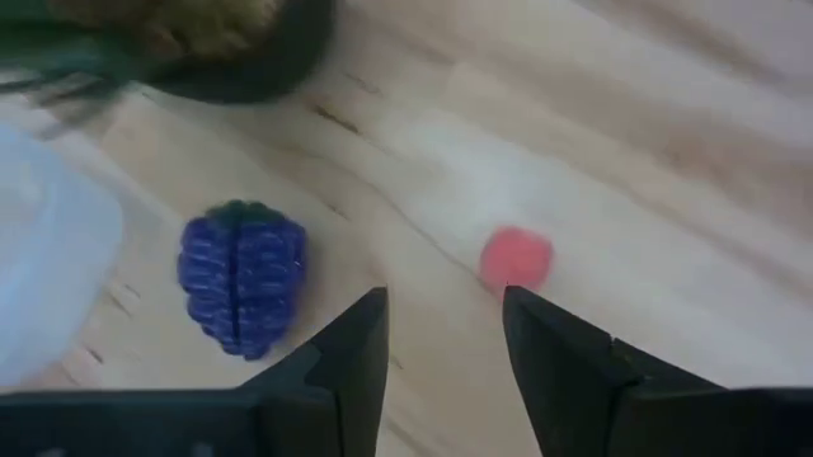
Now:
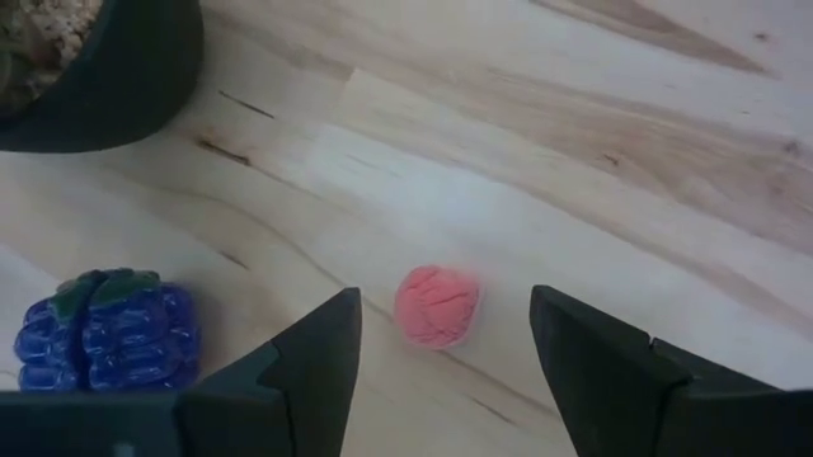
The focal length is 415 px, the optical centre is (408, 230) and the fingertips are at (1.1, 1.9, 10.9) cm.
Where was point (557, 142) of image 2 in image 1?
[625, 138]
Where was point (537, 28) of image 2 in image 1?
[620, 43]
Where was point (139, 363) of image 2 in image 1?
[269, 278]
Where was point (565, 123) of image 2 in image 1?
[635, 123]
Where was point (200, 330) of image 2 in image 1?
[305, 265]
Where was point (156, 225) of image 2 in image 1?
[271, 175]
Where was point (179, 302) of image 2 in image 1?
[299, 237]
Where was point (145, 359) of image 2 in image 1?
[274, 276]
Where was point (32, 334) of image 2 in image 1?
[198, 240]
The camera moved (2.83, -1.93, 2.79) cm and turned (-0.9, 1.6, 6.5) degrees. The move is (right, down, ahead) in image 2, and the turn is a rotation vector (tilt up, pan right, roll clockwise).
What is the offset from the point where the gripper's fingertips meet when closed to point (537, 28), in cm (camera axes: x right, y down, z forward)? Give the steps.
Same point in image 1: (620, 43)
Lens distortion: small
Without the rotation = (620, 43) rotated by (0.9, -1.6, -6.5) degrees = (585, 16)
Disparity in x = 585 - 537 = 48 px
Pixels from centre = 585 - 408 = 177 px
Depth = (focal length × move right - pixels from centre × move ahead) / disparity = (415 × 2.83 - 177 × 2.79) / 48 = (1174.45 - 493.83) / 48 = 680.62 / 48 = 14.2 cm
Right of the camera = (x - centre x) × depth / focal length = (537 - 408) × 14.2 / 415 = 4.4 cm
Down from the camera = (y - centre y) × depth / focal length = (28 - 230) × 14.2 / 415 = -6.9 cm
Offset = (right, down, depth) - fingertips = (4.4, -6.9, 14.2) - (1.1, 1.9, 10.9) = (3.3, -8.8, 3.3) cm
Between the fingers? no
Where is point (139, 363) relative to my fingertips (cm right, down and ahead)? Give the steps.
Same point in image 1: (269, 278)
Lens distortion: small
Without the rotation = (269, 278) rotated by (0.9, -1.6, -6.5) degrees = (262, 288)
Disparity in x = 262 - 139 = 123 px
Pixels from centre = 262 - 408 = -146 px
Depth = (focal length × move right - pixels from centre × move ahead) / disparity = (415 × 2.83 - (-146) × 2.79) / 123 = (1174.45 - (-407.34)) / 123 = 1581.79 / 123 = 12.9 cm
Right of the camera = (x - centre x) × depth / focal length = (139 - 408) × 12.9 / 415 = -8.4 cm
Down from the camera = (y - centre y) × depth / focal length = (363 - 230) × 12.9 / 415 = 4.1 cm
Offset = (right, down, depth) - fingertips = (-8.4, 4.1, 12.9) - (1.1, 1.9, 10.9) = (-9.5, 2.2, 2.0) cm
Between the fingers? no
